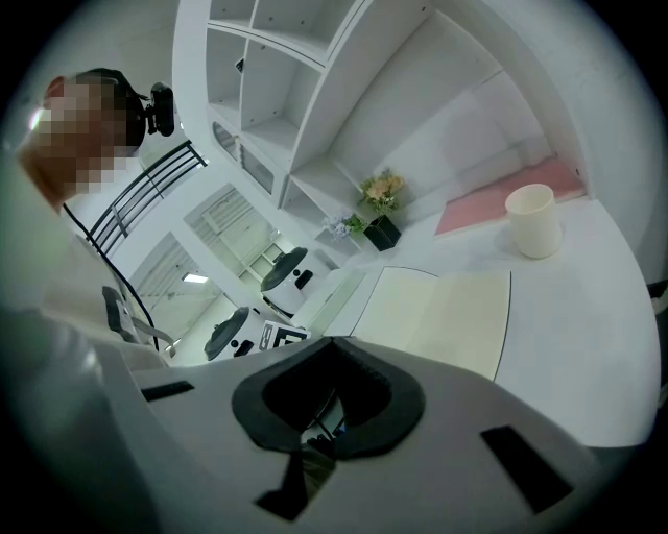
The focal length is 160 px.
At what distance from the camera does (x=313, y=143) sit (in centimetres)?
49.5

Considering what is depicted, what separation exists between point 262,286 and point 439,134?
4.745ft

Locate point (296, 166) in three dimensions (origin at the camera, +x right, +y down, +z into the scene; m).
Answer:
(-0.147, -0.380, 0.561)

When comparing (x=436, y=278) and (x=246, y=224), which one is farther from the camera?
(x=246, y=224)

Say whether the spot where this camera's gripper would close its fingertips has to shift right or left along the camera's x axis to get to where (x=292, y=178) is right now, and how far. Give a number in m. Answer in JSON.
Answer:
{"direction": "left", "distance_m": 0.160}

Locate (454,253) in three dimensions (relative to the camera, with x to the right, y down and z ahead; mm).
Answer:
(285, -19, 322)

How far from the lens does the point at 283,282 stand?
1.161 metres

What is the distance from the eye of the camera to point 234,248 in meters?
3.853

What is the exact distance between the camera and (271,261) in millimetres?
5613

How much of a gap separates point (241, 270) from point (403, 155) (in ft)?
19.212

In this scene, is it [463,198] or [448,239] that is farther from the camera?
[463,198]

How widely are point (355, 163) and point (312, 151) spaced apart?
0.646ft

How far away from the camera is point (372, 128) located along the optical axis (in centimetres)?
47.3

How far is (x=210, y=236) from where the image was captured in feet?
8.588

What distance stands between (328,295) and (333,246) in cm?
39.2

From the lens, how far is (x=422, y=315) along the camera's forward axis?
275 mm

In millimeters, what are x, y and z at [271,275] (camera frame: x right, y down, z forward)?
(-501, 110, 1220)

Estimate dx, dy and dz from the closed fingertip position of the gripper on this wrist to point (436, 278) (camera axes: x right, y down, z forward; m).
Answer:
(0.234, -0.016, 0.207)

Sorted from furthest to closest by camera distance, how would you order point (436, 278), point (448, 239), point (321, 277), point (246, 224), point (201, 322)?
1. point (201, 322)
2. point (246, 224)
3. point (321, 277)
4. point (448, 239)
5. point (436, 278)

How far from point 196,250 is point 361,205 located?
77.05 inches

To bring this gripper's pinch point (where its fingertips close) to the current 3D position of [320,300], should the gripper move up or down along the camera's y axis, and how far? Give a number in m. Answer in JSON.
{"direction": "down", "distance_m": 0.098}

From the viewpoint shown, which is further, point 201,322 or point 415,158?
point 201,322

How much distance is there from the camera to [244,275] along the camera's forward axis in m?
5.213

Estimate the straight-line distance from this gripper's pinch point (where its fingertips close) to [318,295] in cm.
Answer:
57.4

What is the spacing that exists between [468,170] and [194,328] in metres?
6.721

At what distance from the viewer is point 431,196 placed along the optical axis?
1.703 feet

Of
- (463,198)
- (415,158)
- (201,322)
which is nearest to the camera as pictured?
(463,198)
